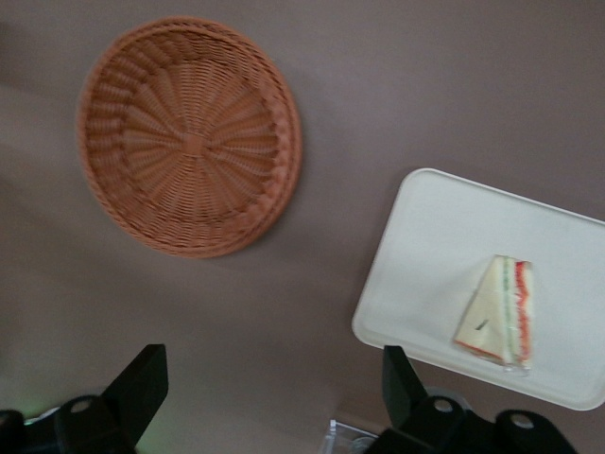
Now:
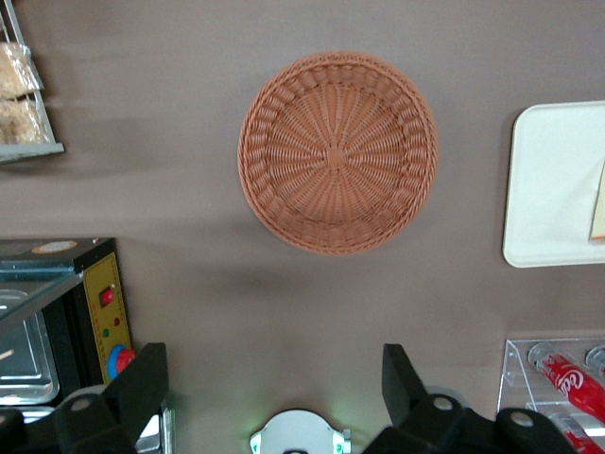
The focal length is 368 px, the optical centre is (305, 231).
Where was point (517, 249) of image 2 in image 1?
[370, 322]
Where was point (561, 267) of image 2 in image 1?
[414, 361]
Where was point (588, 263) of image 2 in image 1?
[444, 367]
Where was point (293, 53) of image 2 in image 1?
[187, 15]
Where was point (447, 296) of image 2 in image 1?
[281, 345]
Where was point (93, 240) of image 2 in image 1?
out of view
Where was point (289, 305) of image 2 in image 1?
[110, 290]
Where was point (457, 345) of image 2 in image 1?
[277, 404]
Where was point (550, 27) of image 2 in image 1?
[471, 90]
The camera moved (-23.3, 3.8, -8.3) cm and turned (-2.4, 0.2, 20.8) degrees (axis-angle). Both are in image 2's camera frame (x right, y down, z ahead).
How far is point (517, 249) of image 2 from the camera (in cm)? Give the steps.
Same point in image 1: (370, 322)
Lens distortion: small
With the camera's turn undone = (370, 322) rotated by (2.4, -0.2, -20.8) degrees = (393, 278)
Parallax in x = 393 - 517 = -124 px
Pixels from centre = 393 - 305 = 88 px
Depth = (focal length × move right - pixels from centre × move ahead) / parallax = (368 × (-23.3) - 88 × (-8.3)) / (-124) = (-8574.4 - (-730.4)) / (-124) = -7844 / (-124) = 63.3 cm
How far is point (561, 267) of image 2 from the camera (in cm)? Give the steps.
Same point in image 1: (414, 361)
Lens distortion: small
With the camera's turn undone = (414, 361) rotated by (2.4, -0.2, -20.8) degrees = (447, 298)
Parallax in x = 447 - 561 = -114 px
Pixels from centre = 447 - 305 = 142 px
Depth = (focal length × move right - pixels from centre × move ahead) / parallax = (368 × (-23.3) - 142 × (-8.3)) / (-114) = (-8574.4 - (-1178.6)) / (-114) = -7395.8 / (-114) = 64.9 cm
